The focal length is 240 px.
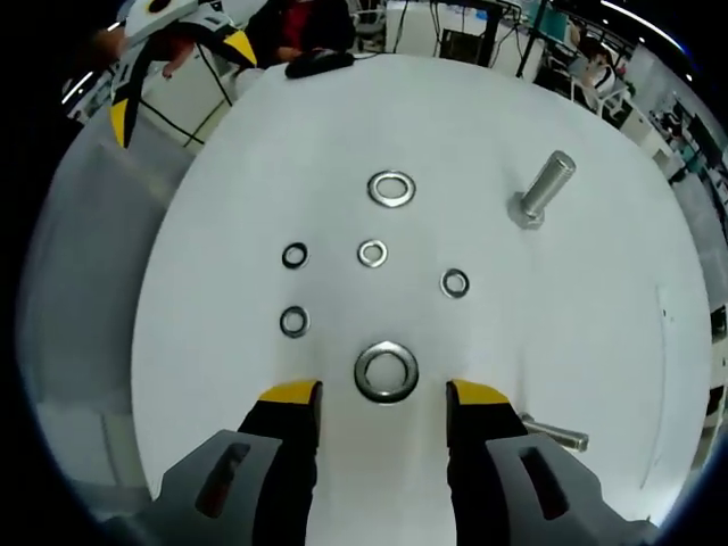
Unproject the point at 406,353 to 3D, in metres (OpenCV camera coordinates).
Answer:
(0.019, 0.042, 0.130)

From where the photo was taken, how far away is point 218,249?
15.5cm

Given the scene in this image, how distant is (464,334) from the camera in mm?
133

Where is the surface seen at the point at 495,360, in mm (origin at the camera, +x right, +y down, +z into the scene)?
(74, 49, 127)

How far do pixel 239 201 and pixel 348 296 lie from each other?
124 millimetres

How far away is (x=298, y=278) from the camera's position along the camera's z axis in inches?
5.77

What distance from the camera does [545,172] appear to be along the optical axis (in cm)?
11.5

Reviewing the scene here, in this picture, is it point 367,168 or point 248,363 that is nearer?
point 248,363

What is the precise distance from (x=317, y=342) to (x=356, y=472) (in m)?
0.08

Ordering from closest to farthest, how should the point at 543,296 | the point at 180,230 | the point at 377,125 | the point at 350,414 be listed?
the point at 350,414, the point at 543,296, the point at 180,230, the point at 377,125

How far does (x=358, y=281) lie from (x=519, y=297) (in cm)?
10.7

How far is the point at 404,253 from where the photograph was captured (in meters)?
0.15

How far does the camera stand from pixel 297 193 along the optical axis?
0.560 ft

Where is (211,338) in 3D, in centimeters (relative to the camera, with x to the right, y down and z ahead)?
(-10.8, 4.0, 13.2)

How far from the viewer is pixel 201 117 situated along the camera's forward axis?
125.6 centimetres

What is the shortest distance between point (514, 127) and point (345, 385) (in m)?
0.32

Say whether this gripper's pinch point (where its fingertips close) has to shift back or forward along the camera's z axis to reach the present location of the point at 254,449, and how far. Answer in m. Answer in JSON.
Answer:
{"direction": "back", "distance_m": 0.073}

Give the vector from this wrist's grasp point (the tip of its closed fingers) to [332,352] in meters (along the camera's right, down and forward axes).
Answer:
(-0.027, -0.020, 0.005)

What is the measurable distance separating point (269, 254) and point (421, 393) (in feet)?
0.43

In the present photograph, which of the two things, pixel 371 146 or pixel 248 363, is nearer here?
pixel 248 363

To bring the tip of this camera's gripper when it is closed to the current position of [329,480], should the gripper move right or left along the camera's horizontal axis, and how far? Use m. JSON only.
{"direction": "left", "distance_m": 0.029}

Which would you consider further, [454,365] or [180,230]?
[180,230]

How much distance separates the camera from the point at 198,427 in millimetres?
109

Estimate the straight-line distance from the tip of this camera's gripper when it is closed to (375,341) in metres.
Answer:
0.03

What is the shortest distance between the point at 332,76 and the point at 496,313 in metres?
0.36

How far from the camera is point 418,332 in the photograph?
0.13m

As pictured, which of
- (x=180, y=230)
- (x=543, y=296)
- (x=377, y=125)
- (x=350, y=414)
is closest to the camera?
(x=350, y=414)
